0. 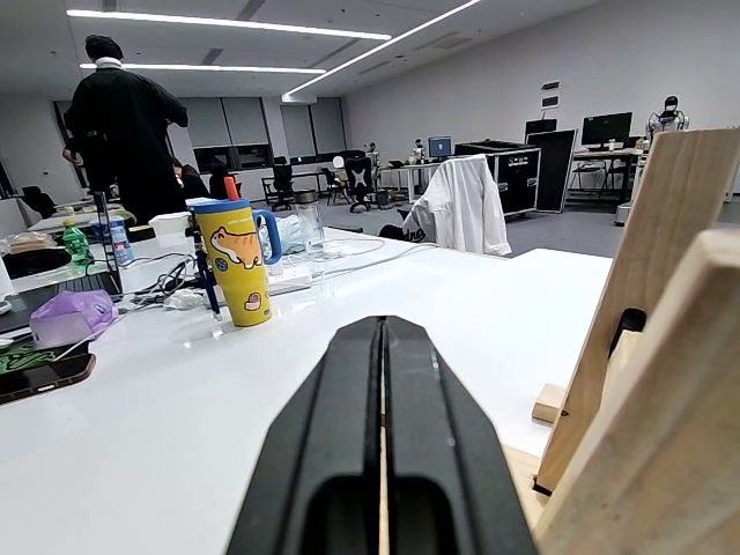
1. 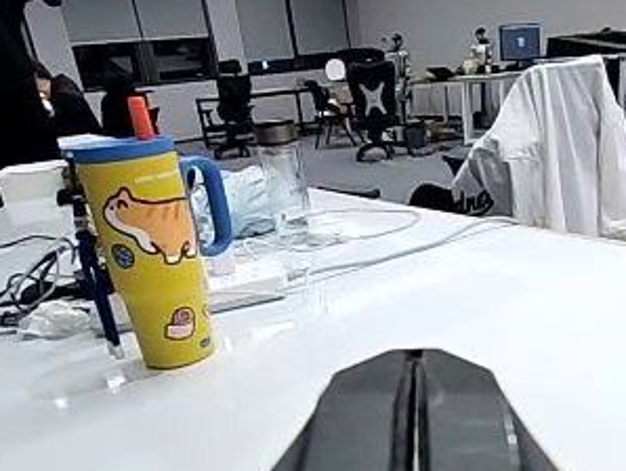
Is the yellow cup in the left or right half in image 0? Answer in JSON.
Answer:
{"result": "left"}
